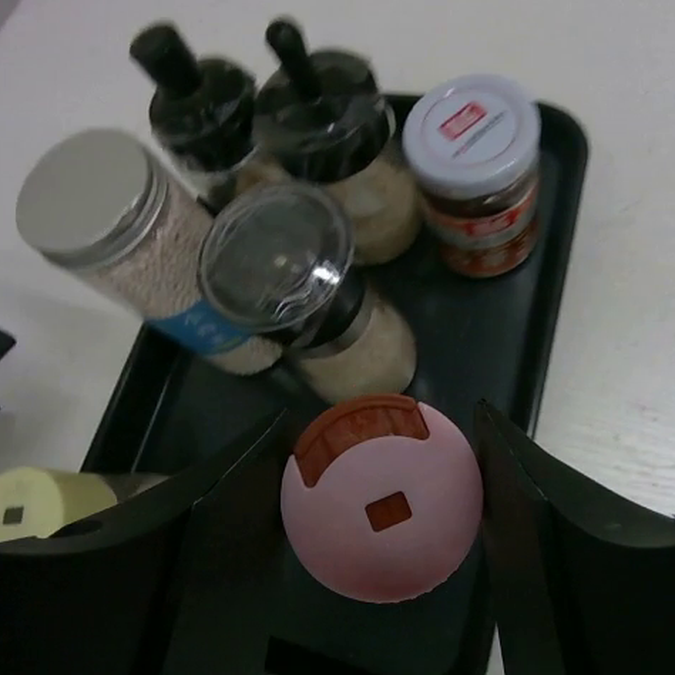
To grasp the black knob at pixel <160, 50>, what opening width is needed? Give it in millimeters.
Maybe 21 millimeters.

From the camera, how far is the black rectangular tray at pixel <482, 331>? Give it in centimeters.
The camera is 31.7 centimeters from the black rectangular tray at pixel <482, 331>.

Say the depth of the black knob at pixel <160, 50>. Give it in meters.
Maybe 0.242 meters.

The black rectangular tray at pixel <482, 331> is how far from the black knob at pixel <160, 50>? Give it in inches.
I get 8.1 inches.

